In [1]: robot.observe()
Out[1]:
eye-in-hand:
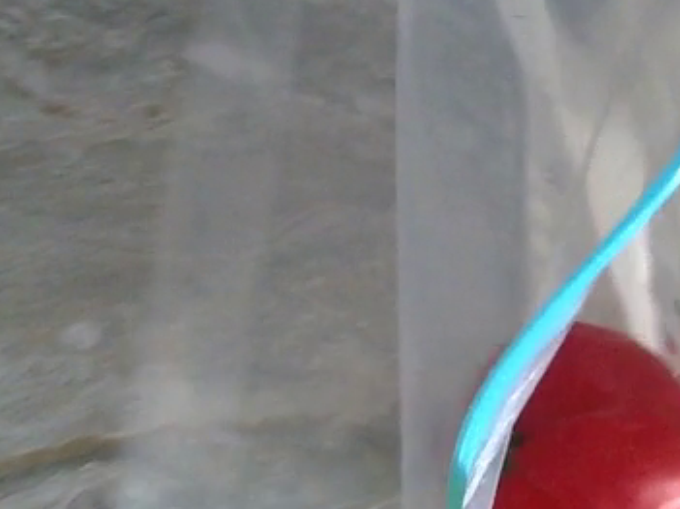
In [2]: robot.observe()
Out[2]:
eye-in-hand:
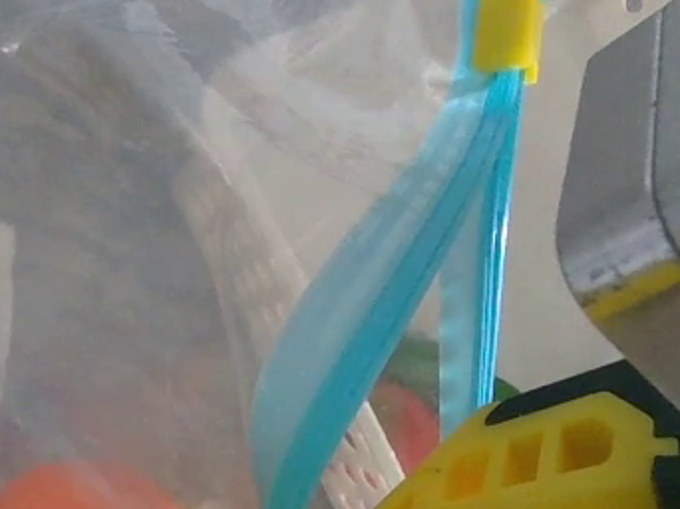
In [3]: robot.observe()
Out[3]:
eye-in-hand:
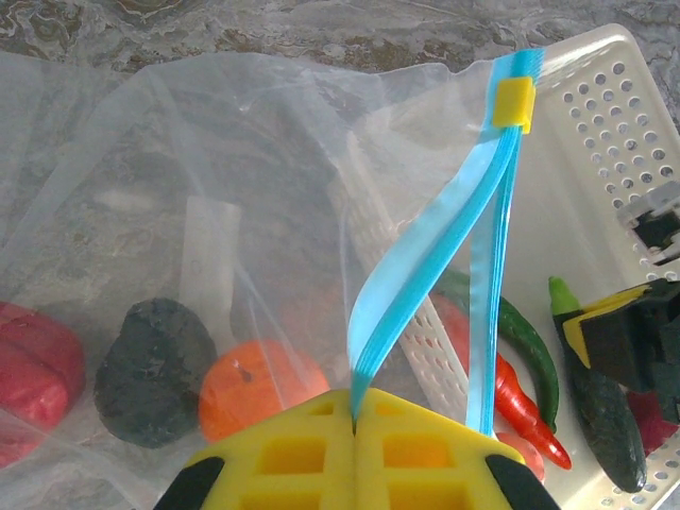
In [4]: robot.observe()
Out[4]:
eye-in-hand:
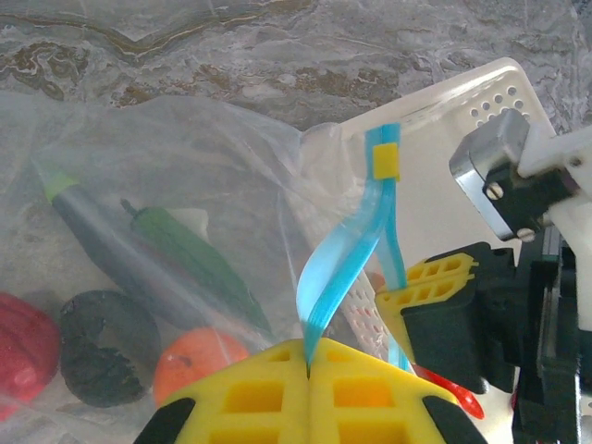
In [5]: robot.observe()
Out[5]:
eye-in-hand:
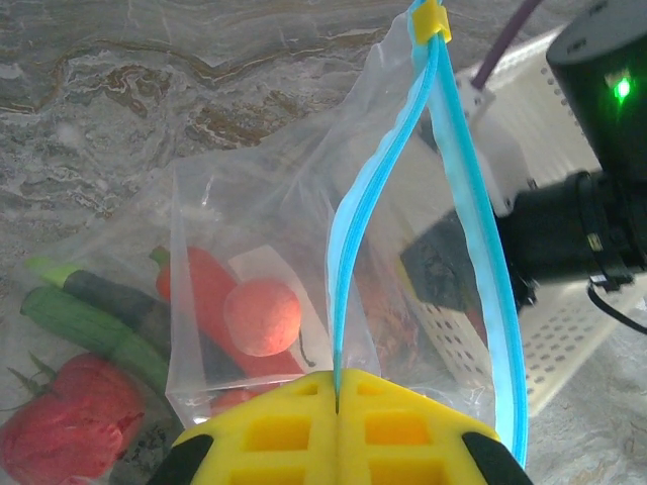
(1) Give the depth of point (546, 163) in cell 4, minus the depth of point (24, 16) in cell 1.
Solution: -17.7 centimeters
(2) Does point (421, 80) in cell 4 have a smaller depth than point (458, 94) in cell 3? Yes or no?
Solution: No
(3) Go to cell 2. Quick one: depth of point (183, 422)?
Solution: Around 27.8 centimeters
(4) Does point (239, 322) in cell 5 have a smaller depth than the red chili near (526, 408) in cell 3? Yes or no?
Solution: Yes
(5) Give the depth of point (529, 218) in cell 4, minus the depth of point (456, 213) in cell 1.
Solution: -17.1 centimeters
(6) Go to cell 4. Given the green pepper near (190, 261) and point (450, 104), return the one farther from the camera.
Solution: Point (450, 104)
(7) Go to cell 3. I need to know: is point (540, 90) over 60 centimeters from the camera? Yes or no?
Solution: No
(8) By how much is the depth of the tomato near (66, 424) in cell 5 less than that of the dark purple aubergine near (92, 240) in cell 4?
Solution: 5.4 centimeters
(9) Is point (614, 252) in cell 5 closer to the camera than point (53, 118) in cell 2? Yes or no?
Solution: Yes
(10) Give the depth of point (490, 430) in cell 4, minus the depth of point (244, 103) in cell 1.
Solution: 5.7 centimeters
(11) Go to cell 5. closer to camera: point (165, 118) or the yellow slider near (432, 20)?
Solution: The yellow slider near (432, 20)
